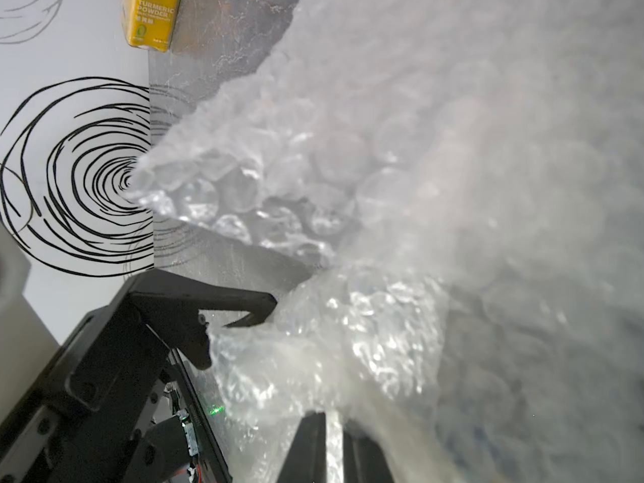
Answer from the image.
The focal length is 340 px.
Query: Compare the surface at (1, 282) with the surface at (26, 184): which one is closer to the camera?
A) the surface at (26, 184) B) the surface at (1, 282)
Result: B) the surface at (1, 282)
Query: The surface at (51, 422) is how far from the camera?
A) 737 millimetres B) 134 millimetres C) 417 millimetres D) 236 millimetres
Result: B) 134 millimetres
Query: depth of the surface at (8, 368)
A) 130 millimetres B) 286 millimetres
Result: A) 130 millimetres
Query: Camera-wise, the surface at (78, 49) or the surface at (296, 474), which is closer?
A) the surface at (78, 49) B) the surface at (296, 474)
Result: B) the surface at (296, 474)
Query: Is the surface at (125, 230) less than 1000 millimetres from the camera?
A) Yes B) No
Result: A) Yes
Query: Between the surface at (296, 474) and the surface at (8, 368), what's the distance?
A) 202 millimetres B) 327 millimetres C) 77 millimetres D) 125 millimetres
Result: D) 125 millimetres
